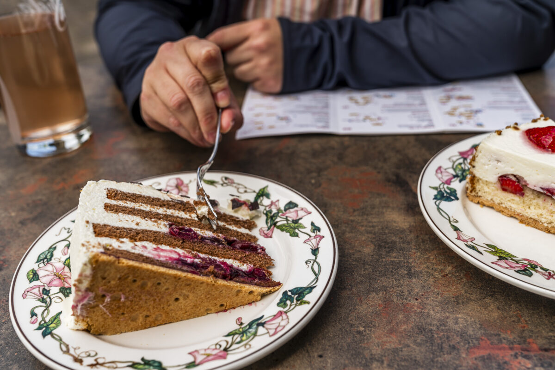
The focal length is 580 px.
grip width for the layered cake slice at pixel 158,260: 3 inches
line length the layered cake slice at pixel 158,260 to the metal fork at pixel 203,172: 5 inches
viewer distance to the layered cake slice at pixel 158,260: 14 inches
